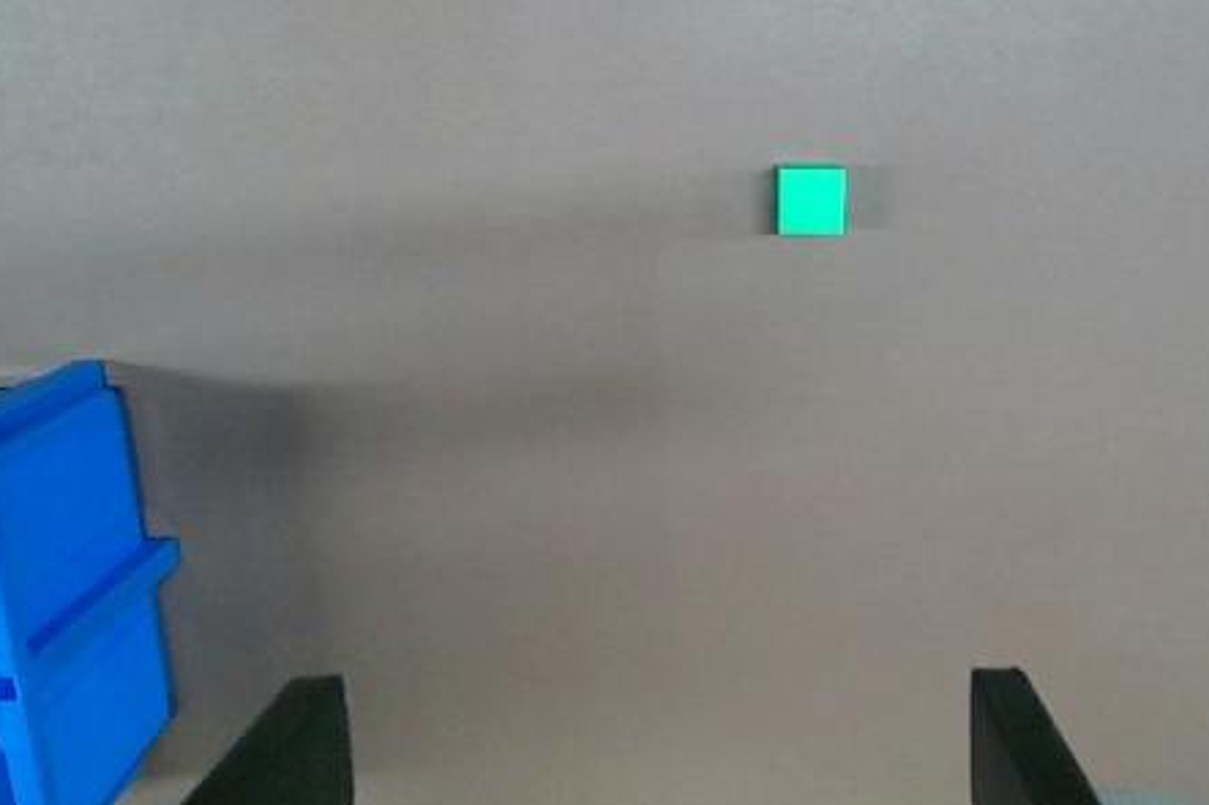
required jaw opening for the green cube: 4cm.
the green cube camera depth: 56cm.
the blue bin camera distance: 51cm.
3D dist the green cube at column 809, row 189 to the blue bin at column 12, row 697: 47cm.
